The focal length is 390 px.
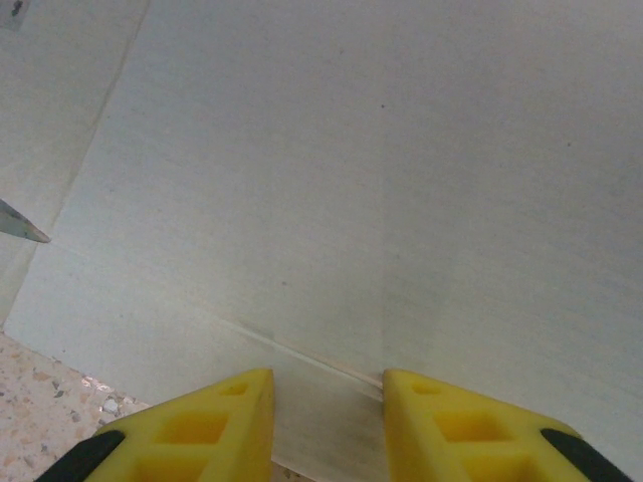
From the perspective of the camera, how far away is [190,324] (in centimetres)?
9.8

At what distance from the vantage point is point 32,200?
0.332 ft

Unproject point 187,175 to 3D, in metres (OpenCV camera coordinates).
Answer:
(-0.034, -0.018, 0.099)

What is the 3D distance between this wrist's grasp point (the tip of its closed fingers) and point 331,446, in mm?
14

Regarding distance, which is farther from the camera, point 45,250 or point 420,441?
point 45,250

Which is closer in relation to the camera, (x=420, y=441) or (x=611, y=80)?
(x=420, y=441)

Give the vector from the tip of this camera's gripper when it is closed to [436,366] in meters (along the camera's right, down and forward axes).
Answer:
(0.026, -0.006, 0.001)

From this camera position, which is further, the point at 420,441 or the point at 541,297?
the point at 541,297

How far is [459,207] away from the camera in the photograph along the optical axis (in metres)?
0.09

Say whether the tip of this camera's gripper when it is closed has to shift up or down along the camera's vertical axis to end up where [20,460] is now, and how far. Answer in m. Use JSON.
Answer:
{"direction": "down", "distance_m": 0.020}

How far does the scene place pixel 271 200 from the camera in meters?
0.10

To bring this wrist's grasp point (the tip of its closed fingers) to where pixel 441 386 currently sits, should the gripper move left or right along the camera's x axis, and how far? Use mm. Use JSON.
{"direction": "right", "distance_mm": 23}

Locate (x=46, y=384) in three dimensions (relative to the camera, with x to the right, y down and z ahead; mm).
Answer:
(-71, 36, 100)

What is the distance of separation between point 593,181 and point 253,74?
8.7 centimetres

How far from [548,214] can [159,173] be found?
9.6 cm

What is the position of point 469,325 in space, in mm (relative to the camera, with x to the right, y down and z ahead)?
(35, 19, 94)

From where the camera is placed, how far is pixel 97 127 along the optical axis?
101 millimetres

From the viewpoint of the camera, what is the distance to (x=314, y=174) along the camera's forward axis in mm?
97

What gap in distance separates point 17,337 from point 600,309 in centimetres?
14.5

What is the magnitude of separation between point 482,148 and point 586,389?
0.203ft

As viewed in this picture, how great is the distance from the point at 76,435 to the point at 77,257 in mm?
45

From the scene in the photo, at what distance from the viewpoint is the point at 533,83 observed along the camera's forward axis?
94mm

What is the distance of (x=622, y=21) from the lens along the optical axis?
9.3cm

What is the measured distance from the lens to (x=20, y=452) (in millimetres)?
100

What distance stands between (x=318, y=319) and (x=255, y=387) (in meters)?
0.02
